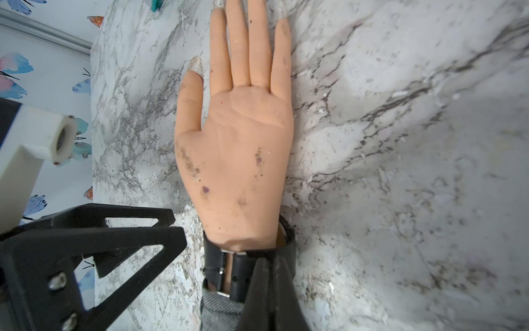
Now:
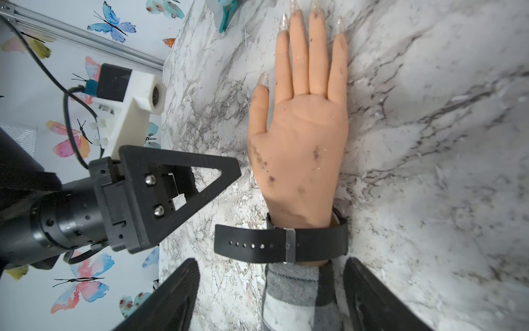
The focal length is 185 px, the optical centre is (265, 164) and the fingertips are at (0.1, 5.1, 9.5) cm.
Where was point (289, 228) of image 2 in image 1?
[228, 250]
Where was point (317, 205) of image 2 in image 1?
[261, 218]
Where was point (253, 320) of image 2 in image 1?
out of view
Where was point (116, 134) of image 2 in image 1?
out of view
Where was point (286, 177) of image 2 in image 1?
[224, 186]
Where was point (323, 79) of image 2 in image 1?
[265, 69]
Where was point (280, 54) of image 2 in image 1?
[216, 36]
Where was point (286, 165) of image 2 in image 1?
[223, 171]
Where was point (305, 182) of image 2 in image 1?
[246, 192]
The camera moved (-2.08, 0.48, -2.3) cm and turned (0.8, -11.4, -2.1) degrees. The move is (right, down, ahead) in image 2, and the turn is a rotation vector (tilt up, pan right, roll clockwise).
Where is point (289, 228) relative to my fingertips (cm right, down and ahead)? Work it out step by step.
In image 1: (228, 250)
Lens distortion: small
With the camera's turn undone = (228, 250) rotated by (-0.8, 11.4, 2.1) degrees = (262, 251)
Disparity in x = 262 - 289 = -27 px
Pixels from centre = 262 - 265 = -3 px
Depth = (focal length * move right - pixels from centre * move ahead) / disparity = (185 * (-2.08) - (-3) * (-2.3)) / (-27) = (-384.8 - 6.9) / (-27) = -391.7 / (-27) = 14.5 cm
Right of the camera ~ 1.8 cm
Down from the camera ~ 4.6 cm
From the fingertips = (right, down, depth) - fingertips = (1.8, 4.6, 14.5) - (0.1, 5.1, 9.5) = (1.7, -0.5, 5.0) cm
Between the fingers? no
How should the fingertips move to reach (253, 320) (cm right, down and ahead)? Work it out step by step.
In image 1: out of view, so can't triangulate
Depth ~ 23.3 cm
Right of the camera ~ -1.6 cm
Down from the camera ~ 18.3 cm
From the fingertips = (right, down, depth) - fingertips = (-1.6, 18.3, 23.3) - (0.1, 5.1, 9.5) = (-1.7, 13.2, 13.8) cm
Between the fingers? no
